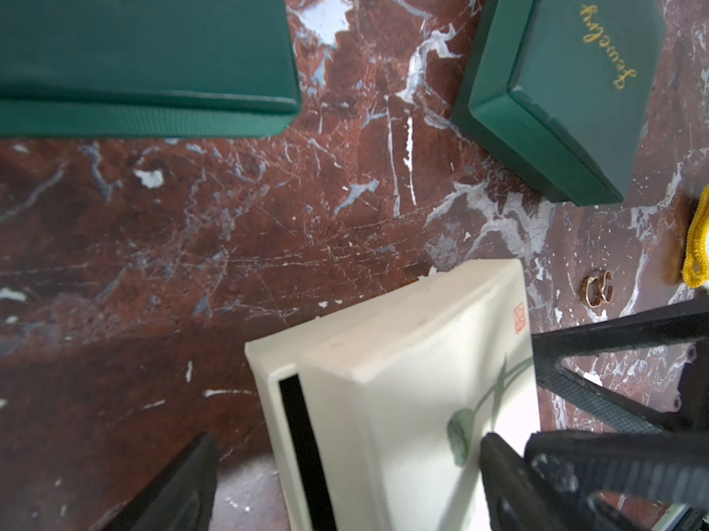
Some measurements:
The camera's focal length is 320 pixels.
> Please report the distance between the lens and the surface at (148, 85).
Maybe 6 centimetres.
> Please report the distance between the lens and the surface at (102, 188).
Maybe 9 centimetres.
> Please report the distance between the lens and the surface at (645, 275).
Maybe 24 centimetres.
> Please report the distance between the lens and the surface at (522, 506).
Maybe 7 centimetres.
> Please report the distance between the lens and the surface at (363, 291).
Maybe 13 centimetres.
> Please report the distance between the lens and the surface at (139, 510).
Maybe 6 centimetres.
